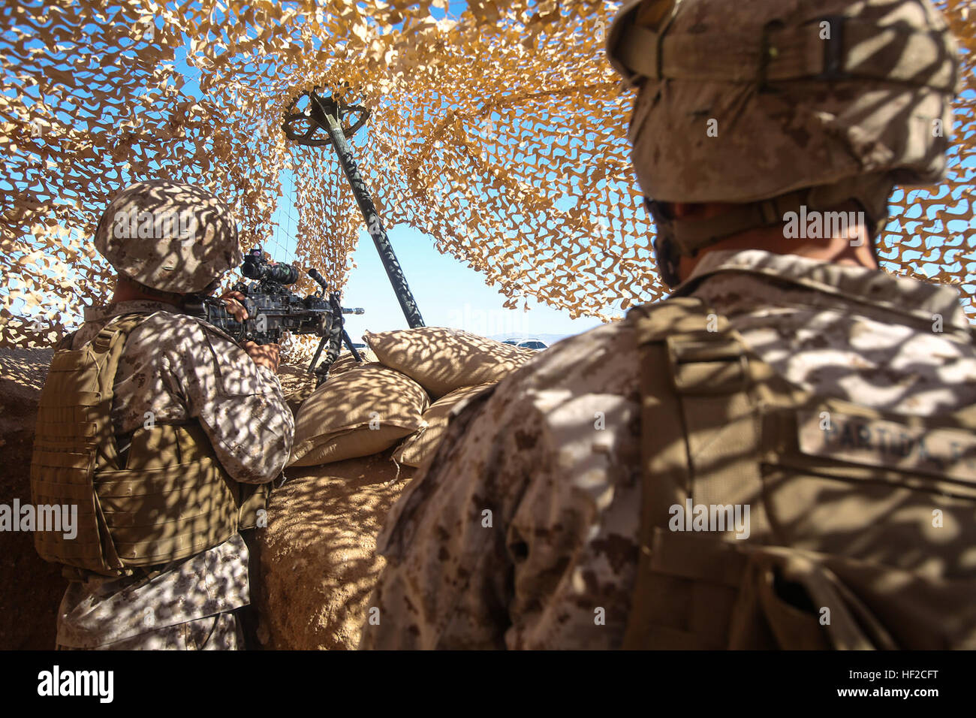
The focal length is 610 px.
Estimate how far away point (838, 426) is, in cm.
51.8
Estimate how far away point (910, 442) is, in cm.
52.2
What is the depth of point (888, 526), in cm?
50.7
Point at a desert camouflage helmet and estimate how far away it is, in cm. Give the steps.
Location: (169, 236)
Endpoints: (98, 223), (239, 250)
Apparent size = √((239 − 98)² + (250 − 223)²) = 144 px
True size ≈ 28.0 cm
Distance = focal length × true size ÷ apparent size = 610 × 28.0 ÷ 144 = 118.6 cm
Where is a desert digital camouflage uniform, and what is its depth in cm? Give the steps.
Location: (239, 441)
Endpoints: (157, 647), (201, 321)
Apparent size = √((201 − 157)² + (647 − 321)²) = 329 px
True size ≈ 59.7 cm
Distance = focal length × true size ÷ apparent size = 610 × 59.7 ÷ 329 = 110.7 cm
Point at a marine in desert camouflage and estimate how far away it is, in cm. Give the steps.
Location: (181, 403)
Endpoints: (165, 646), (181, 185)
Apparent size = √((181 − 165)² + (646 − 185)²) = 461 px
True size ≈ 85.7 cm
Distance = focal length × true size ÷ apparent size = 610 × 85.7 ÷ 461 = 113.4 cm
